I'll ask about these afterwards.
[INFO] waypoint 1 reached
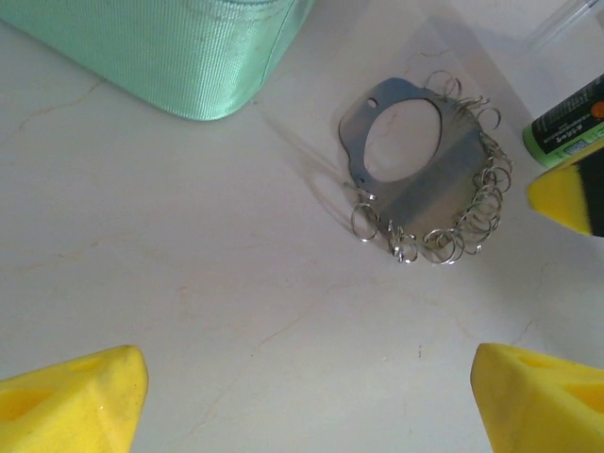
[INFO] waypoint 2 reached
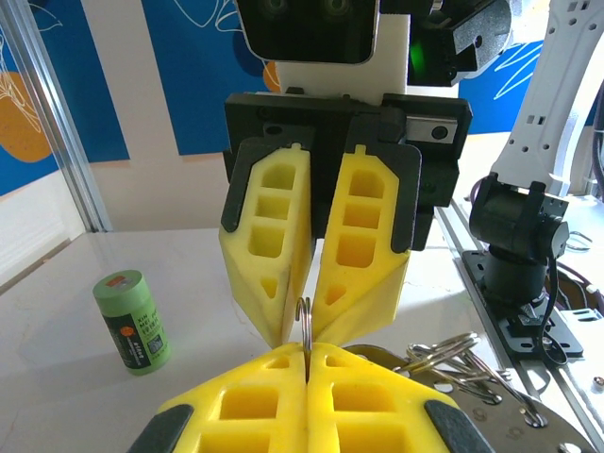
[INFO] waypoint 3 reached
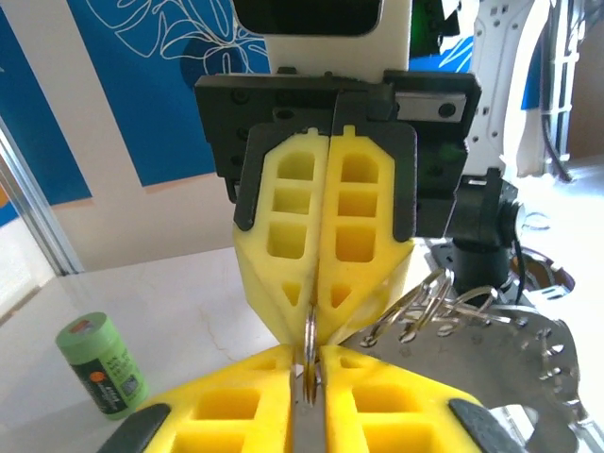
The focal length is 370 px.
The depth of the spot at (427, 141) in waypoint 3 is 14 cm.
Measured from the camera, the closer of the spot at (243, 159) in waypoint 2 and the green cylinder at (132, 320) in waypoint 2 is the spot at (243, 159) in waypoint 2.
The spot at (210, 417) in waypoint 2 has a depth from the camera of 6 cm.
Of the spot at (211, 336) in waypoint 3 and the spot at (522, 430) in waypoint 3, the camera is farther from the spot at (211, 336) in waypoint 3.
